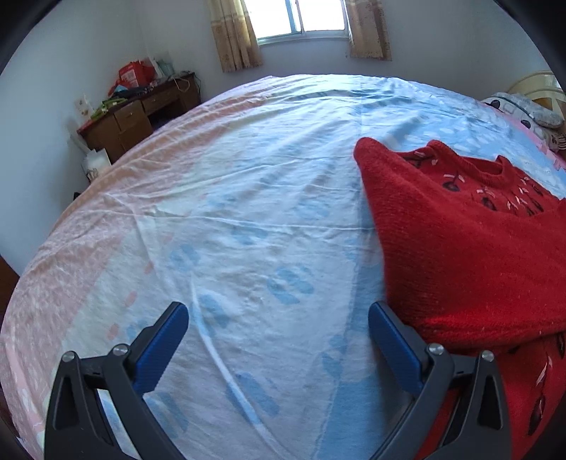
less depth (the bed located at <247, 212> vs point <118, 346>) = point <118, 346>
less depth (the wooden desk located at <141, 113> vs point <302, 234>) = point <302, 234>
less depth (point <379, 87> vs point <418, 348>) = point <418, 348>
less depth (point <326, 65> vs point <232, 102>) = point <232, 102>
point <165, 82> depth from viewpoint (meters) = 1.32
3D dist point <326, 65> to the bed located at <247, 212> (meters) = 1.98
